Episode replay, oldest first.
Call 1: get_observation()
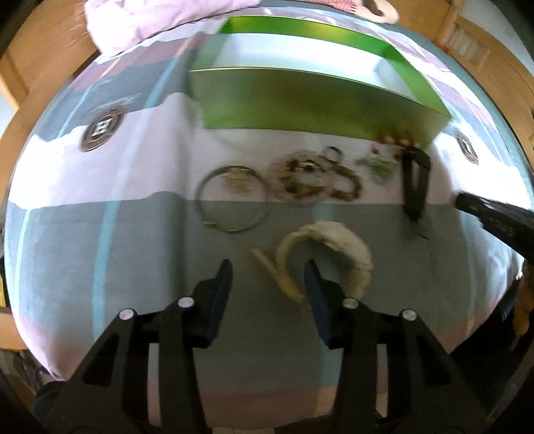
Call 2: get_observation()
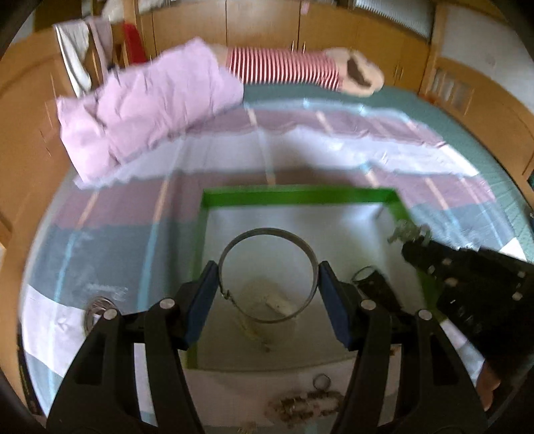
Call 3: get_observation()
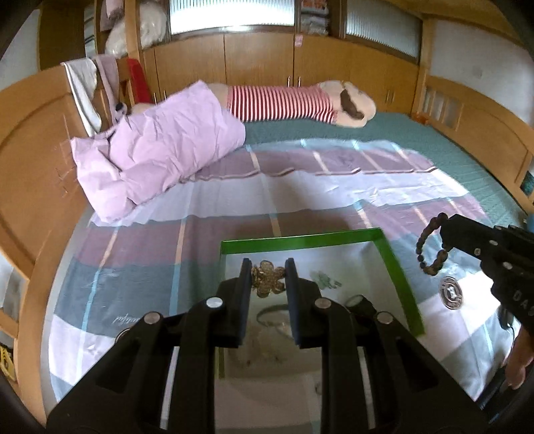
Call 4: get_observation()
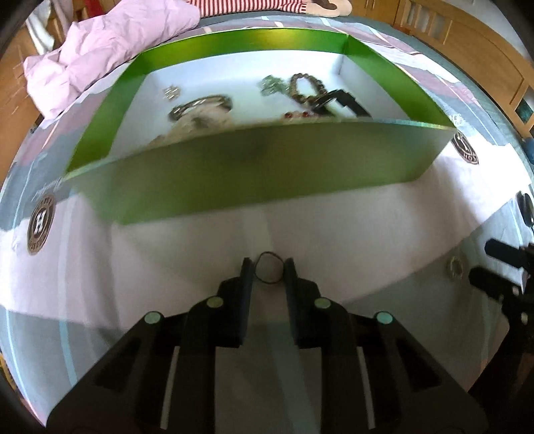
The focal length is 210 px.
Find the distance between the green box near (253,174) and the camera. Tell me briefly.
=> It's about 11.3 cm away.
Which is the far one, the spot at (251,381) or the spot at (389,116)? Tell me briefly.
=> The spot at (389,116), I'd say.
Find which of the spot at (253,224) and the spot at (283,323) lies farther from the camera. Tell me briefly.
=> Looks like the spot at (253,224).
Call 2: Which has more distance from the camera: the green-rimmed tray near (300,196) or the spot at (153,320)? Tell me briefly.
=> The green-rimmed tray near (300,196), it's more distant.
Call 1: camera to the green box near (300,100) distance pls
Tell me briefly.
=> 16.0 cm.
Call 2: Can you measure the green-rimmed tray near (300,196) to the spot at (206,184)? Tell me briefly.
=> Approximately 18.4 cm.
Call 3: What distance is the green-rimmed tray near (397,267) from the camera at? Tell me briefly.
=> 26.9 cm, roughly.
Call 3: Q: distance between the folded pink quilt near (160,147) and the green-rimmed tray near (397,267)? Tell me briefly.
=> Just about 59.4 cm.
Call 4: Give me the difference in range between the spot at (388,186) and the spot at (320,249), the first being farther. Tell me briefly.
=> Just about 2.3 cm.
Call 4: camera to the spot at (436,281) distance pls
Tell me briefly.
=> 11.8 cm or so.
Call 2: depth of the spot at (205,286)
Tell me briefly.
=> It's about 9.4 cm away.
